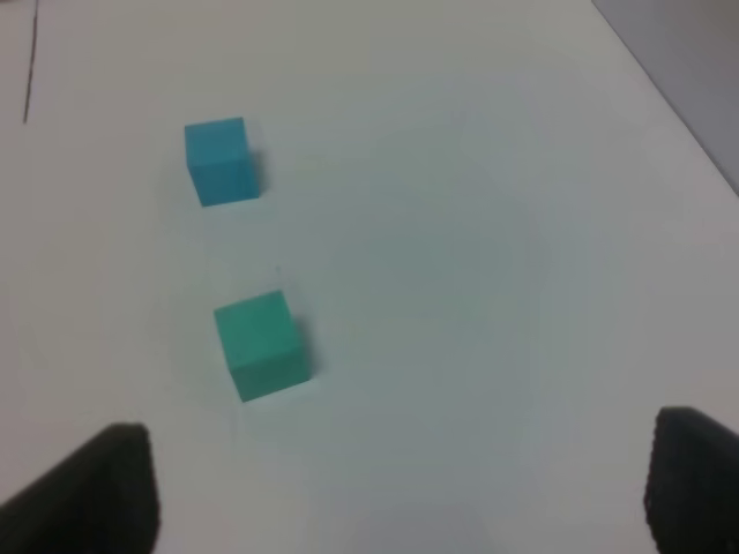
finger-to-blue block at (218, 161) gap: 34.1 centimeters.
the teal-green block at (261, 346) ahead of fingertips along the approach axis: 21.0 centimeters.
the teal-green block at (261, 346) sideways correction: Left by 5.1 centimeters.
